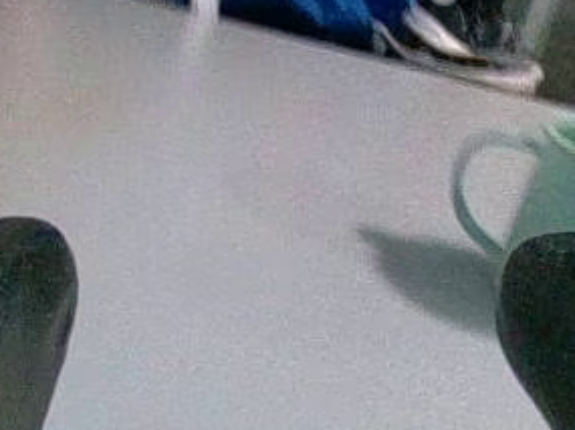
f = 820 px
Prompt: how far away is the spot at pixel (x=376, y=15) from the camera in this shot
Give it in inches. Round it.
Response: 35

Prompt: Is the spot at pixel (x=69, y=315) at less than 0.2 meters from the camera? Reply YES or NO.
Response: YES

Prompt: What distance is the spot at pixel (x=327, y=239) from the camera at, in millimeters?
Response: 386

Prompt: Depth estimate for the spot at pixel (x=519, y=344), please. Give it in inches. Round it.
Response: 4

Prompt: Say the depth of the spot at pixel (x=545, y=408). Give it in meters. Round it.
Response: 0.10

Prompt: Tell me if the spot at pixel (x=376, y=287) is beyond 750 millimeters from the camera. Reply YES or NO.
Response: NO

